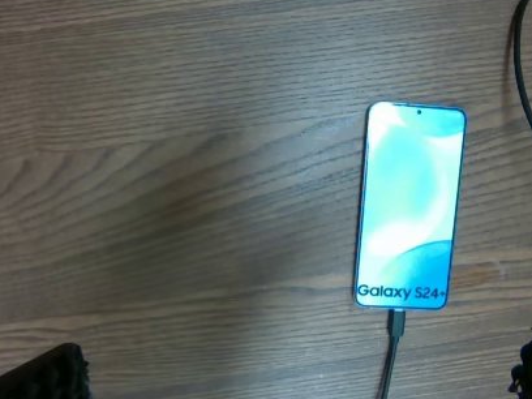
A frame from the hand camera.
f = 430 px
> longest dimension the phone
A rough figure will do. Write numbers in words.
One hundred fifty-seven millimetres.
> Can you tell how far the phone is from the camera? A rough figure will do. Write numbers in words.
Three hundred nineteen millimetres.
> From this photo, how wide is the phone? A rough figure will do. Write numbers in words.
Seventy-four millimetres.
